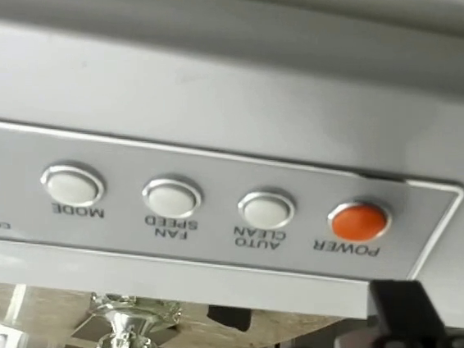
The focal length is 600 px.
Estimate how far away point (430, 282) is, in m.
0.198
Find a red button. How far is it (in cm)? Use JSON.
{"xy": [358, 217], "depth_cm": 16.8}
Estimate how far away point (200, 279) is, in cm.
19.5
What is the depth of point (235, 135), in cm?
14.9
